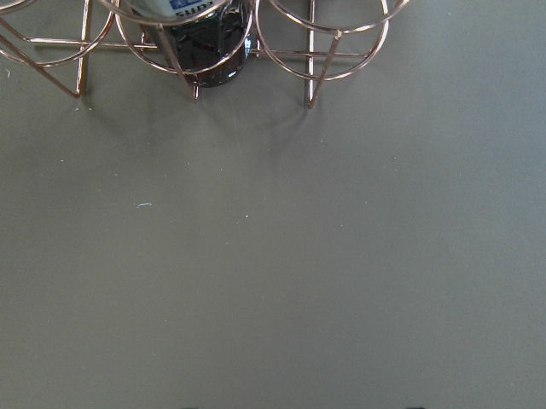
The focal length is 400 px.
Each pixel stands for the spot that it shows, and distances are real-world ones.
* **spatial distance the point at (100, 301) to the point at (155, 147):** 12 cm
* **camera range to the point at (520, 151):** 32 cm
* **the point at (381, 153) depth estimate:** 31 cm
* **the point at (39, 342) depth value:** 29 cm
